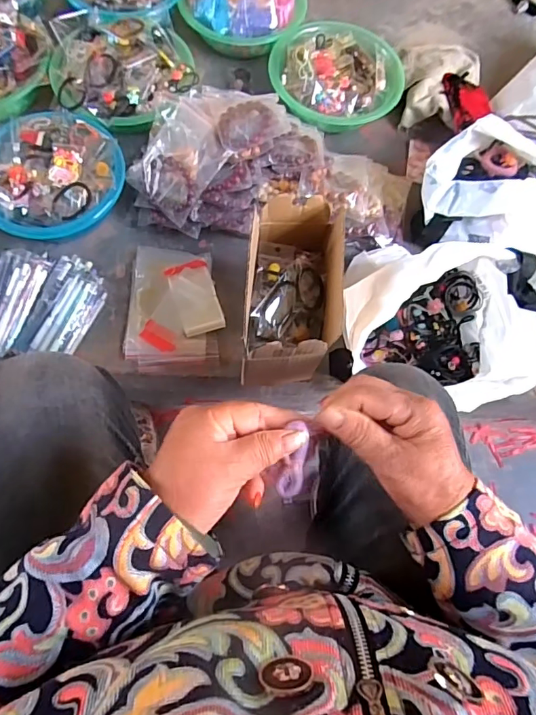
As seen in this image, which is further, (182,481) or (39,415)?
(39,415)

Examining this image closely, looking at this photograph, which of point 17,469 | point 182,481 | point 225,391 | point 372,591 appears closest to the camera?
point 182,481

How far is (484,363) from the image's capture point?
0.71 m

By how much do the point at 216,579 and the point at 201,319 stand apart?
1.475 feet

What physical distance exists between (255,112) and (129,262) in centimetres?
30.4

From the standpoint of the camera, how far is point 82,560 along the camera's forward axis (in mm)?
251

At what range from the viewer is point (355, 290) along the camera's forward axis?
2.165 ft

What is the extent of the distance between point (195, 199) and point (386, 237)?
0.32 metres

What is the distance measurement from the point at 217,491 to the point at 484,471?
74.9 cm

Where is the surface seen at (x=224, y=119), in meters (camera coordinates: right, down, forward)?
(-0.068, -0.369, 0.726)

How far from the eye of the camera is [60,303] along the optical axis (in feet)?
2.24

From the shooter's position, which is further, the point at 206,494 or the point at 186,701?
the point at 206,494

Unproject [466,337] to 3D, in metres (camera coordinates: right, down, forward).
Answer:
(0.322, -0.033, 0.763)

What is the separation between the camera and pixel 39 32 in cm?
80.0

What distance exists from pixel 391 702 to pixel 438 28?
4.049 feet

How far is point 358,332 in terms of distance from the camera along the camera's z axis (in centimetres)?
59.7

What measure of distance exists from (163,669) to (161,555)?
5.5cm

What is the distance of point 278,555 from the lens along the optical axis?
1.148ft

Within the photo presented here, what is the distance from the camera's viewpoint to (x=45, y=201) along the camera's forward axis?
71.7cm

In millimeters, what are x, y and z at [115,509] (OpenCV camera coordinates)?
(-84, 84, 260)

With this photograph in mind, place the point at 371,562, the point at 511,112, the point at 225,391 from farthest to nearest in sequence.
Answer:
1. the point at 511,112
2. the point at 225,391
3. the point at 371,562

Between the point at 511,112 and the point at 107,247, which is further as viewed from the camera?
the point at 511,112

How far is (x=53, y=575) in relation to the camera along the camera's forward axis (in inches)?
10.13
